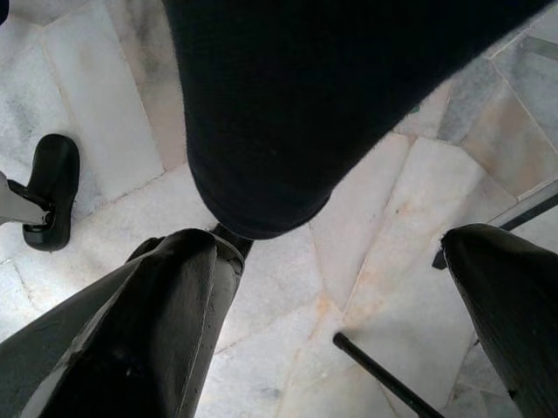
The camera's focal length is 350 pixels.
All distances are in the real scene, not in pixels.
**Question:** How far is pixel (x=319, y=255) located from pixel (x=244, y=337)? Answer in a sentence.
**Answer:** distance from pixel (x=319, y=255) to pixel (x=244, y=337) is roughly 8.2 inches

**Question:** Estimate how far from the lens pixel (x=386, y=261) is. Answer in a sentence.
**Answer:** Looking through the camera, pixel (x=386, y=261) is about 25.9 inches away.

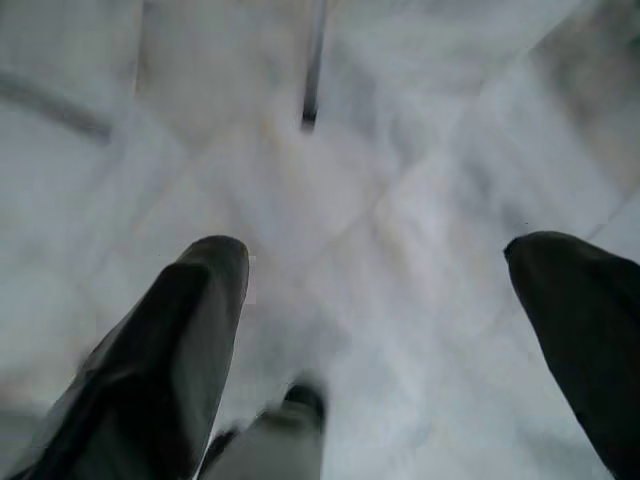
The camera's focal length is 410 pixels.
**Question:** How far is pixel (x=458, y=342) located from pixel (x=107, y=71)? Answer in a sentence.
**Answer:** distance from pixel (x=458, y=342) to pixel (x=107, y=71) is roughly 34.5 inches

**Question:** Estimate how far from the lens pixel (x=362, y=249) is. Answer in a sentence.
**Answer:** Looking through the camera, pixel (x=362, y=249) is about 26.7 inches away.

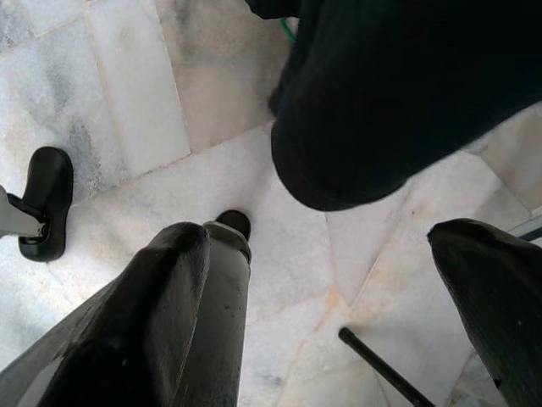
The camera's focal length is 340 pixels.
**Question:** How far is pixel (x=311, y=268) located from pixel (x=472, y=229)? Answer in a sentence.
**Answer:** distance from pixel (x=311, y=268) to pixel (x=472, y=229) is roughly 22.6 inches

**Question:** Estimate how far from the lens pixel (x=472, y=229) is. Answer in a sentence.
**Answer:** Looking through the camera, pixel (x=472, y=229) is about 3.4 inches away.

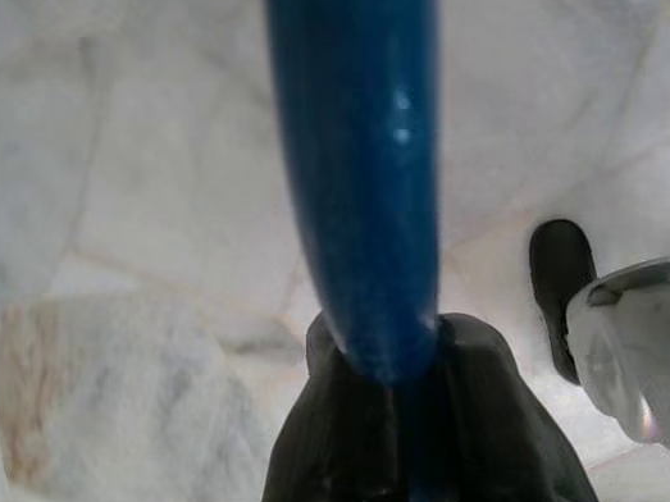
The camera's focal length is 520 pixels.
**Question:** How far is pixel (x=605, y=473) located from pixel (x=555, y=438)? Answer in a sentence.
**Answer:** distance from pixel (x=605, y=473) to pixel (x=555, y=438) is roughly 27.1 inches

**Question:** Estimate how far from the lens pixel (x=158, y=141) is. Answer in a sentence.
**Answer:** Looking through the camera, pixel (x=158, y=141) is about 28.1 inches away.

